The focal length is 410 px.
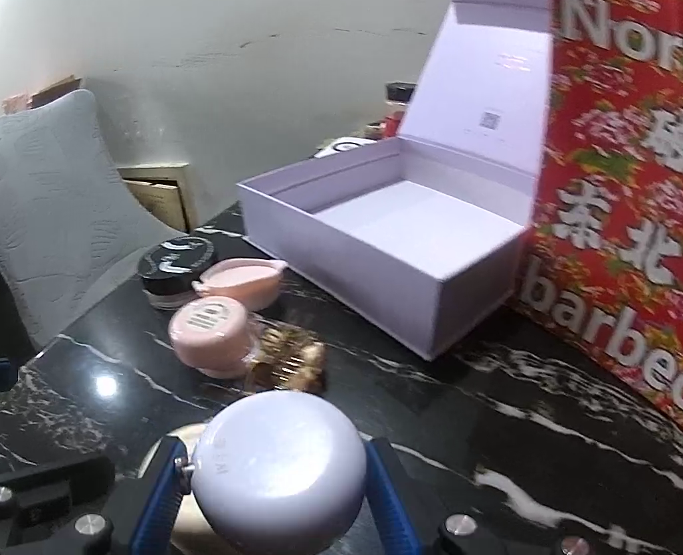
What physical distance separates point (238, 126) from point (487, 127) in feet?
1.913

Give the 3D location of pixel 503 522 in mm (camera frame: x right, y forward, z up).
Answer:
(83, 158, -111)

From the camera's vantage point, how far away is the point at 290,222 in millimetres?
313

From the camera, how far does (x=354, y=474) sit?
0.094 meters

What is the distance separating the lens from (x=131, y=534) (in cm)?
6.1

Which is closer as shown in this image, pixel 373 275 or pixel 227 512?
pixel 227 512

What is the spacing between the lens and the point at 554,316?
260 millimetres

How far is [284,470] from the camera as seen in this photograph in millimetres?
90

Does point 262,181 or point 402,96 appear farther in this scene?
point 402,96

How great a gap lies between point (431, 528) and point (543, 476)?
0.146m

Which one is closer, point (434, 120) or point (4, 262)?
point (434, 120)

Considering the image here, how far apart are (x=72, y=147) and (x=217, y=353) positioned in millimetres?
858

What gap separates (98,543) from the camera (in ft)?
0.182

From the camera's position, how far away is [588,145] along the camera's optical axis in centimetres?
20.8

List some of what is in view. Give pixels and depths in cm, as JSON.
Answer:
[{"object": "lavender jar", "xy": [284, 477], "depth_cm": 8.8}]

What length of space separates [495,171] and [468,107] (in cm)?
8.3

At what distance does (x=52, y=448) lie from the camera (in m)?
0.188

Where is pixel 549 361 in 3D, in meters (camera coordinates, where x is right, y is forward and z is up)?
(0.141, 0.244, -0.050)
